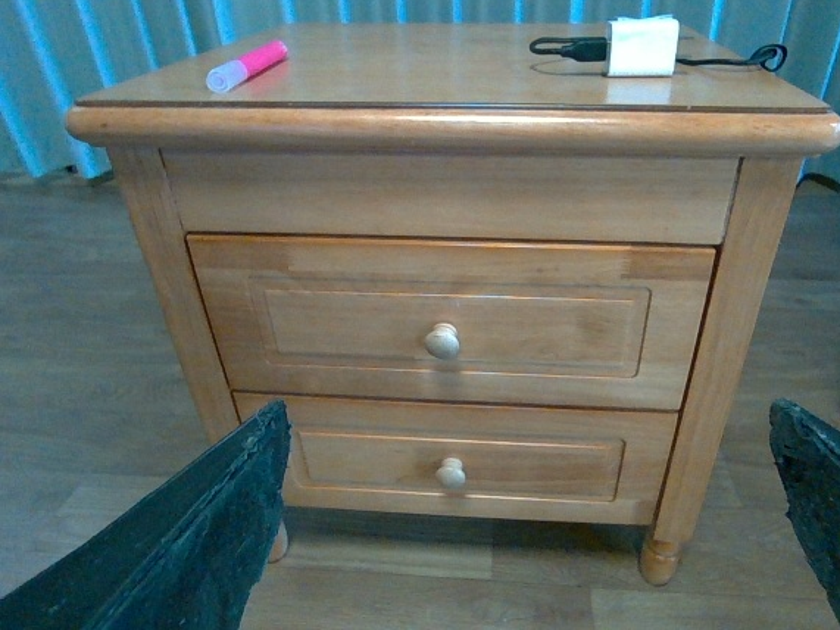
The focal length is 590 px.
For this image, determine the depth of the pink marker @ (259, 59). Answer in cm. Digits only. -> 43.2
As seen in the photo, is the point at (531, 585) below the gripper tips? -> yes
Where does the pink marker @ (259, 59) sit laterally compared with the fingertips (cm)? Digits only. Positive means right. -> -16.7
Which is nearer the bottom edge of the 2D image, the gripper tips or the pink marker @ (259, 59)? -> the gripper tips
